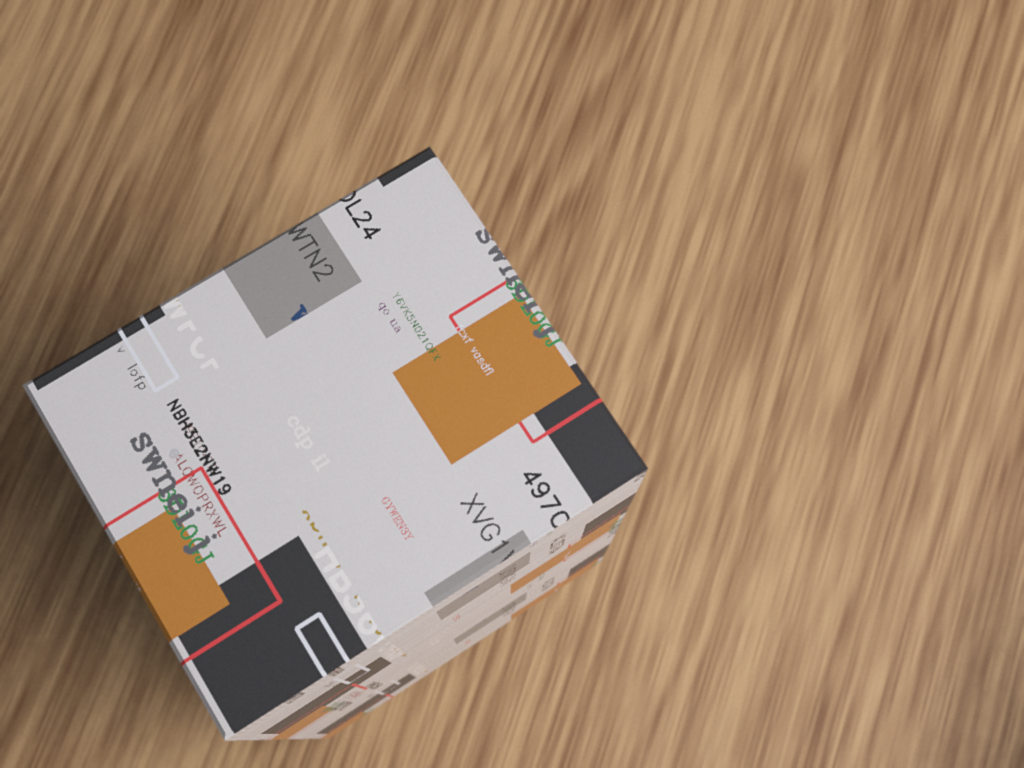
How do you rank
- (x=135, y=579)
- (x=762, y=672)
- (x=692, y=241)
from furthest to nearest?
(x=692, y=241)
(x=762, y=672)
(x=135, y=579)

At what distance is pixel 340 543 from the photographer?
0.218 metres

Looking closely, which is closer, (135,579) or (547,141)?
(135,579)

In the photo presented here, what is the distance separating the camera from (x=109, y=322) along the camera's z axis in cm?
35.9

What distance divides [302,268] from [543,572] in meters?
0.085

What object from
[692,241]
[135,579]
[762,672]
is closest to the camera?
[135,579]

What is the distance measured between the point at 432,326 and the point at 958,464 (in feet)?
0.591

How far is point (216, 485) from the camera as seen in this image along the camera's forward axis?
22.1cm

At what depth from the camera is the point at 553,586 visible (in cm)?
32.3

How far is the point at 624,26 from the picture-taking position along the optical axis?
15.01 inches

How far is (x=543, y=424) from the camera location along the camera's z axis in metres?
0.223

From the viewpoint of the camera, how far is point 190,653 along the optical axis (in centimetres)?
21.4

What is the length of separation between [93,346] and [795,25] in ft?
0.773

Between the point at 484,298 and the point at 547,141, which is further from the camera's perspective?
the point at 547,141

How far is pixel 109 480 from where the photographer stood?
221 mm

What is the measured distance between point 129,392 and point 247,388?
0.064 feet

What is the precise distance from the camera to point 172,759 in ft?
1.086

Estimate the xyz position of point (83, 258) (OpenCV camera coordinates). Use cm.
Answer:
(-11.6, -3.4, 36.4)

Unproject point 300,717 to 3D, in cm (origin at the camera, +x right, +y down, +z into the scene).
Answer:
(-3.9, 6.1, 24.8)

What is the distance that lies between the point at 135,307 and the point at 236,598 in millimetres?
164

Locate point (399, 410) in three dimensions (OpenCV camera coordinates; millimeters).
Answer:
(-19, 4, 224)

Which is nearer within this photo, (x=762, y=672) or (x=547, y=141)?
(x=762, y=672)

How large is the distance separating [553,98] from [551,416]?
17.4 cm
